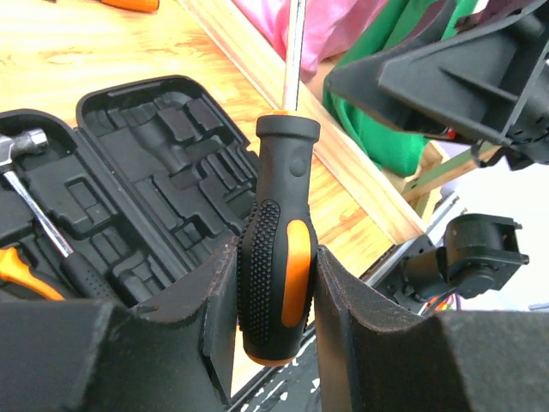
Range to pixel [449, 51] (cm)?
17.5 cm
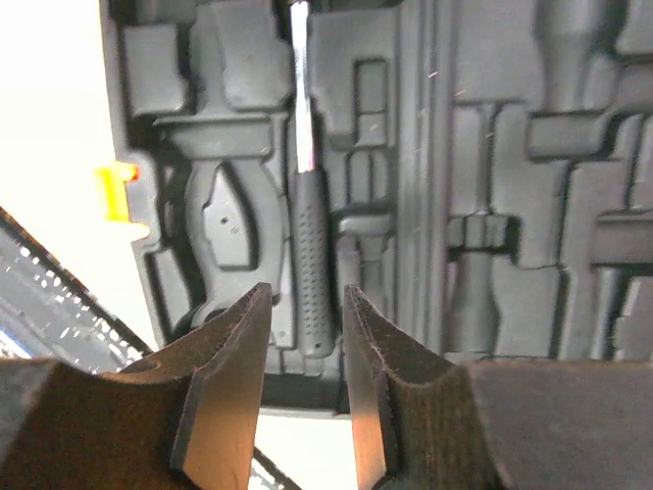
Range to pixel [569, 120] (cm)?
18.8 cm
